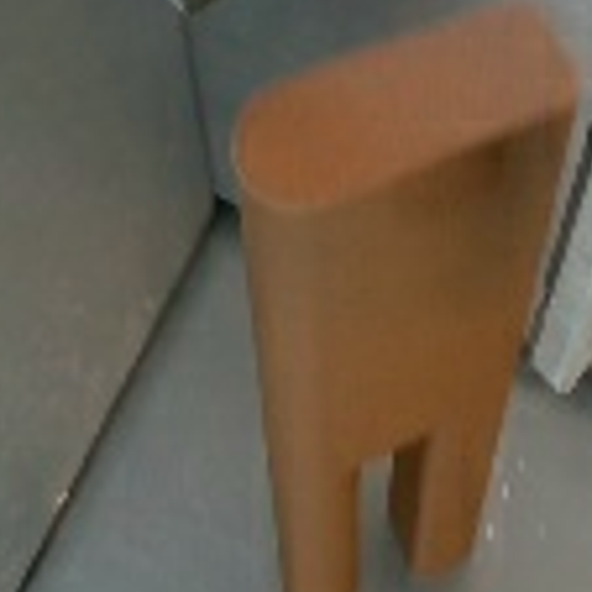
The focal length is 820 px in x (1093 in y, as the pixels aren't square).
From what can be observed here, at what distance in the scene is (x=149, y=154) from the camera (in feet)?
1.004

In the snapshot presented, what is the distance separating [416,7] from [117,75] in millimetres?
110

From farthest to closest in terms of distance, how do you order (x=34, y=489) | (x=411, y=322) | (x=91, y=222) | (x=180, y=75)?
(x=180, y=75), (x=91, y=222), (x=34, y=489), (x=411, y=322)

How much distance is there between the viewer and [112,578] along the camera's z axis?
0.877 feet

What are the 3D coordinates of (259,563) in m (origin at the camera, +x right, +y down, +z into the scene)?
(-0.012, 0.065, 0.268)

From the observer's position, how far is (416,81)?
0.148m

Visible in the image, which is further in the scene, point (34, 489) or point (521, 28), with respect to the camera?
point (34, 489)

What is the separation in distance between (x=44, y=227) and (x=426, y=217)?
0.550 feet

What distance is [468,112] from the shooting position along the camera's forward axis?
144mm

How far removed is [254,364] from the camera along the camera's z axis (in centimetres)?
30.2

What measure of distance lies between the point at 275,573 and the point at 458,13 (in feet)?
0.518

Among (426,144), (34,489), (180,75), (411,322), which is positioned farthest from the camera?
(180,75)

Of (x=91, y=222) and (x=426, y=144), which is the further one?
(x=91, y=222)

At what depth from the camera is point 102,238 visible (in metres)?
0.289

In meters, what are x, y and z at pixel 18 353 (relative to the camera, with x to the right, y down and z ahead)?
(-0.089, 0.014, 0.266)

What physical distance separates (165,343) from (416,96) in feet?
0.591

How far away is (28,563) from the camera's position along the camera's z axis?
0.261 m

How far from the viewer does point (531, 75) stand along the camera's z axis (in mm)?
147

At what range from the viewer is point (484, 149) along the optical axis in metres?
0.143

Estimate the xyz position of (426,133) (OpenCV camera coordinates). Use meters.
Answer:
(0.023, -0.021, 0.142)

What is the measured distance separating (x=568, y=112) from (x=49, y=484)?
19.1 centimetres

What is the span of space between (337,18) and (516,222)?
6.33 inches

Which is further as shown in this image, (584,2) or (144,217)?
(144,217)
